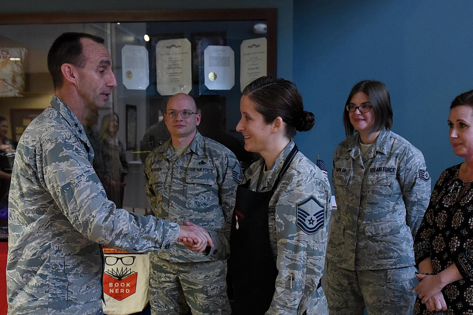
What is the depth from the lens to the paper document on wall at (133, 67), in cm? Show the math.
Edge pixels: (135, 45), (135, 89)
Physical span across the view ≈ 34.4 cm
Span in the image = 89 - 45 = 44 px
Focal length ≈ 460 px
Distance = focal length · physical span / span in the image = 460 · 34.4 / 44 = 359.6 cm
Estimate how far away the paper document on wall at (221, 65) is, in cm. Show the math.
Edge pixels: (219, 45), (219, 90)
Physical span across the view ≈ 34.1 cm
Span in the image = 90 - 45 = 45 px
Distance = focal length · physical span / span in the image = 460 · 34.1 / 45 = 348.6 cm
